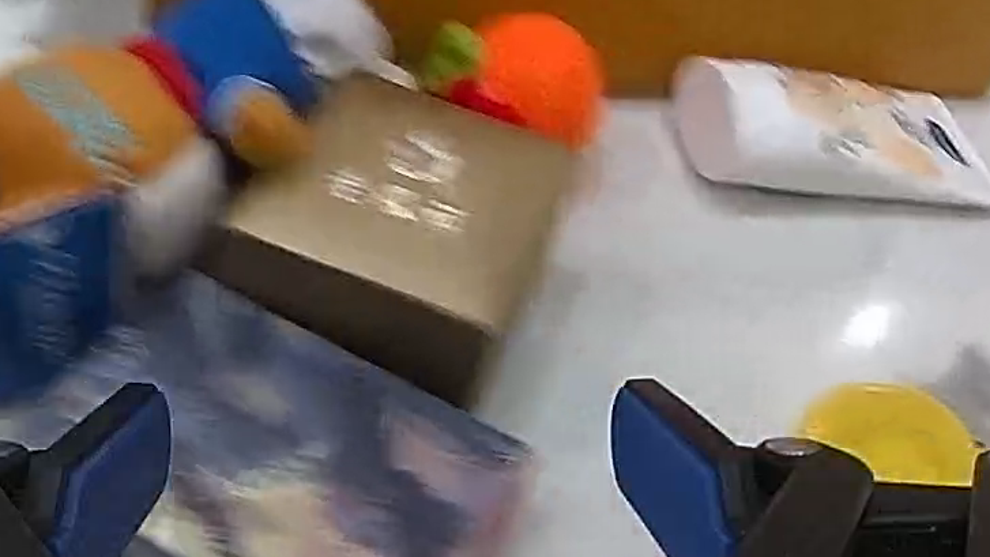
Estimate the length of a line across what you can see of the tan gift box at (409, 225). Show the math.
Physical span ≈ 5.7 cm
Edges: (293, 166), (532, 288)
Span in the image = √((532 − 293)² + (288 − 166)²) = 268 px
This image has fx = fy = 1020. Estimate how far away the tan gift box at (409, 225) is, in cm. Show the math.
Depth = focal length × physical span ÷ span in the image = 1020 × 5.7 ÷ 268 = 21.7 cm
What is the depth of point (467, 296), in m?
0.202
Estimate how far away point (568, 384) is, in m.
0.238
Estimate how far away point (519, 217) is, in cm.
21.8
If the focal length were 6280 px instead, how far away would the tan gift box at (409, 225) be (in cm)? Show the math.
Depth = focal length × physical span ÷ span in the image = 6280 × 5.7 ÷ 268 = 133.6 cm
